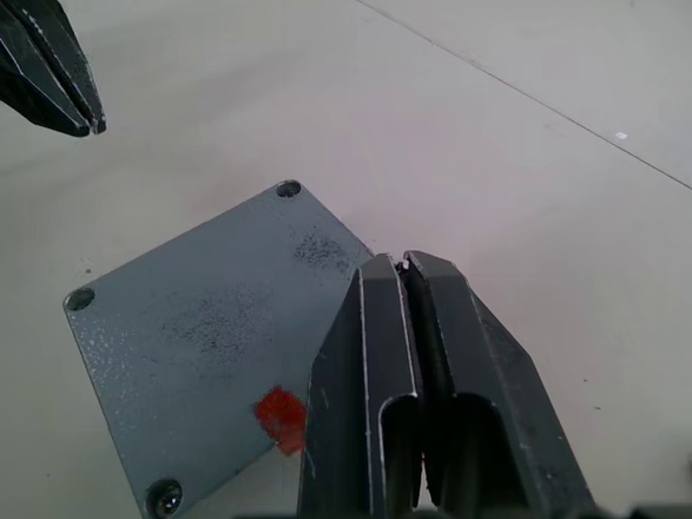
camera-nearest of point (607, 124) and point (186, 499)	point (186, 499)
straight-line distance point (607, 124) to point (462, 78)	8.9 centimeters
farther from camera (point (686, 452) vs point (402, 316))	point (686, 452)
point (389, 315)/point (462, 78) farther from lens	point (462, 78)
